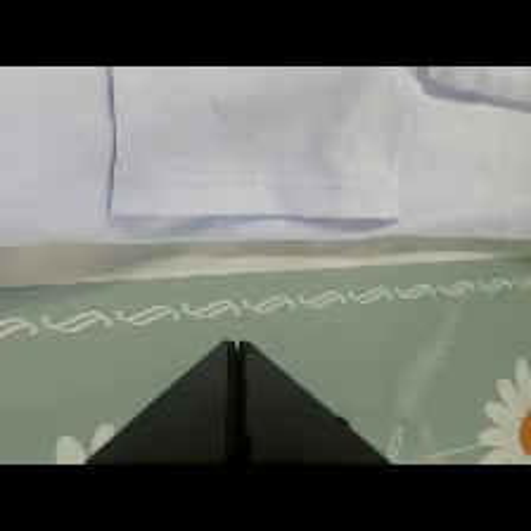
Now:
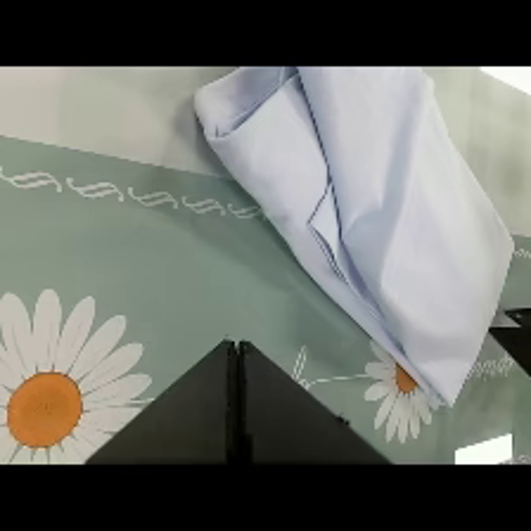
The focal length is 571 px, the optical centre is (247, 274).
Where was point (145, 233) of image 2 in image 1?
[206, 348]
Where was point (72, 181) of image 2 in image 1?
[122, 313]
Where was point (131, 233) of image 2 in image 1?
[190, 352]
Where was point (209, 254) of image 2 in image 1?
[280, 355]
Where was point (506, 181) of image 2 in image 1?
out of view
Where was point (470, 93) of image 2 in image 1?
out of view
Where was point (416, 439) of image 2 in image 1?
out of view
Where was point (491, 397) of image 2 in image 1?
out of view
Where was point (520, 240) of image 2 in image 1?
out of view
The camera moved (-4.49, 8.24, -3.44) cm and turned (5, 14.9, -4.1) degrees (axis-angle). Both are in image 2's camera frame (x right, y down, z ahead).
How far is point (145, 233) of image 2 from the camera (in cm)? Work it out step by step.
In image 1: (206, 348)
Lens distortion: small
Corrected for the turn = (206, 348) rotated by (-5, -14.9, 4.1) degrees = (41, 396)
Disparity in y = 396 - 233 = 163 px
Pixels from centre = 396 - 274 = 122 px
Depth = (focal length * move down - pixels from centre * move ahead) / disparity = (571 * 8.24 - 122 * (-3.44)) / 163 = (4705.04 - (-419.68)) / 163 = 5124.72 / 163 = 31.4 cm
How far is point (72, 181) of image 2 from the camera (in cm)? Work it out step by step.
In image 1: (122, 313)
Lens distortion: small
Corrected for the turn = (122, 313) rotated by (-5, -14.9, 4.1) degrees = (-54, 354)
Disparity in y = 354 - 181 = 173 px
Pixels from centre = 354 - 274 = 80 px
Depth = (focal length * move down - pixels from centre * move ahead) / disparity = (571 * 8.24 - 80 * (-3.44)) / 173 = (4705.04 - (-275.2)) / 173 = 4980.24 / 173 = 28.8 cm
